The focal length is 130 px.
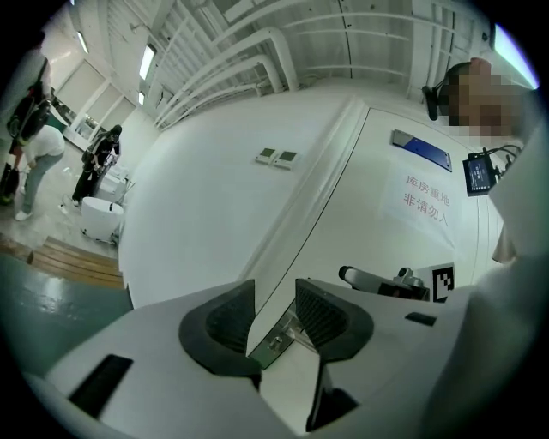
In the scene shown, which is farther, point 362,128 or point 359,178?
point 362,128

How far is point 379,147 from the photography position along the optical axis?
38.5cm

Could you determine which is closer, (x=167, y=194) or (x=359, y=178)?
(x=359, y=178)

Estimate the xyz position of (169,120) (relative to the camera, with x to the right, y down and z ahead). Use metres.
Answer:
(-2.777, -2.571, 2.399)

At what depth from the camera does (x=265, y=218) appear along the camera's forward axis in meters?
0.44

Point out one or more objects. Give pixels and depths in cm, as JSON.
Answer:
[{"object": "metal lock strip", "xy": [279, 337], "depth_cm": 28.9}]

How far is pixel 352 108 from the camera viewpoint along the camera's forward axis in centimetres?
47.4

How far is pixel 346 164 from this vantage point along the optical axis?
16.35 inches

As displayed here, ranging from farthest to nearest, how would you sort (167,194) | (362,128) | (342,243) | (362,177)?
(167,194)
(362,128)
(362,177)
(342,243)

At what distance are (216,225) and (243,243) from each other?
0.554 ft

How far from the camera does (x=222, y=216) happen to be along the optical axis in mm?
524

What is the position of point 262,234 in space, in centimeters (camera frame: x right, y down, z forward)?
(-4.0, 5.6, 42.2)

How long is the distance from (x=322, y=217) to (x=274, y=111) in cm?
77.9

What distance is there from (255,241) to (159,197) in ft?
3.55

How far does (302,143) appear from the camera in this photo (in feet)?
1.68

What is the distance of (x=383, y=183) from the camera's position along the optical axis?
340mm

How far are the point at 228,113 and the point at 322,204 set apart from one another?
1307 mm

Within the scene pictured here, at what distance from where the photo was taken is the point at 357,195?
0.36 m
